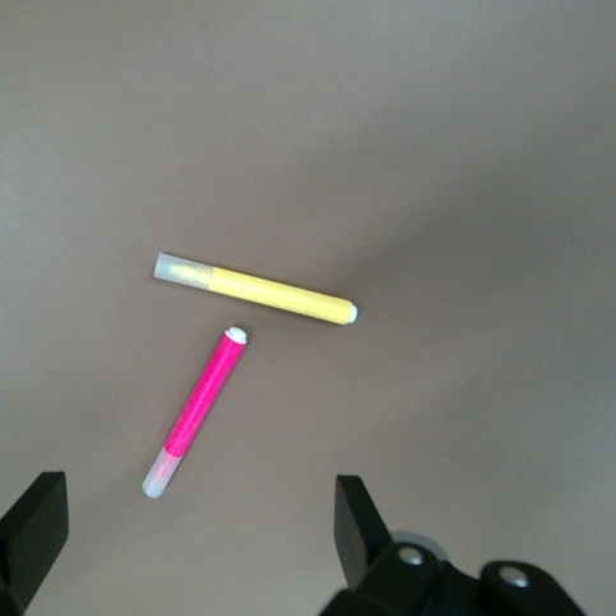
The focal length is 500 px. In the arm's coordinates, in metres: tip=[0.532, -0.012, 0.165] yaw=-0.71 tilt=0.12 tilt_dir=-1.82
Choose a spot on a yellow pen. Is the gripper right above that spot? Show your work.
Yellow pen: at (248, 288)
Spot straight below the gripper: (205, 342)
Offset right in the image ≈ 0.029 m
Offset up in the image ≈ 0.038 m
Image right, in the arm's axes = (cos(yaw), sin(yaw)) = (cos(-0.71), sin(-0.71)) = (0.758, -0.652)
Image up, in the arm's axes = (-sin(yaw), cos(yaw)) = (0.652, 0.758)
Move = offset right · image right + offset up · image up = 0.029 · (0.758, -0.652) + 0.038 · (0.652, 0.758) = (0.047, 0.010) m
Target = tip + move = (0.532, -0.012) + (0.047, 0.010) = (0.579, -0.002) m
Length of the move = √(0.047² + 0.010²) = 0.048 m
Lined up (within 0.02 m)? 0.048 ≥ 0.02, so no
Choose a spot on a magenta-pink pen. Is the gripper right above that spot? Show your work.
Magenta-pink pen: at (230, 347)
Spot straight below the gripper: (205, 342)
Offset right in the image ≈ 0.017 m
Offset up in the image ≈ -0.001 m
Image right, in the arm's axes = (cos(yaw), sin(yaw)) = (cos(-0.71), sin(-0.71)) = (0.758, -0.652)
Image up, in the arm's axes = (-sin(yaw), cos(yaw)) = (0.652, 0.758)
Move = offset right · image right + offset up · image up = 0.017 · (0.758, -0.652) + (-0.001) · (0.652, 0.758) = (0.012, -0.012) m
Target = tip + move = (0.532, -0.012) + (0.012, -0.012) = (0.544, -0.024) m
Length of the move = √(0.012² + (-0.012)²) = 0.017 m
Lined up (within 0.02 m)? 0.017 < 0.02, so yes
